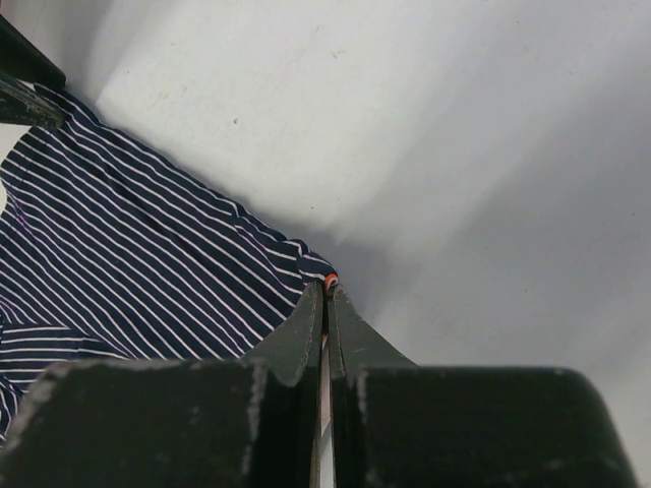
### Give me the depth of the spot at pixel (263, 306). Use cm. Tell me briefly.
It's 18.7 cm away.

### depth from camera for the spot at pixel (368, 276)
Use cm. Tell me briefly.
It's about 17.9 cm away.

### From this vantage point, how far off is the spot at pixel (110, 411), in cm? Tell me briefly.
The depth is 3.2 cm.

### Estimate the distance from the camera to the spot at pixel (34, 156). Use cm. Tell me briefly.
Its depth is about 23.3 cm.

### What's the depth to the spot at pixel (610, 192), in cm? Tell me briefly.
14.8 cm, roughly.

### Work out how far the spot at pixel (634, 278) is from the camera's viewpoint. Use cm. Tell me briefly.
Somewhere near 14.7 cm.

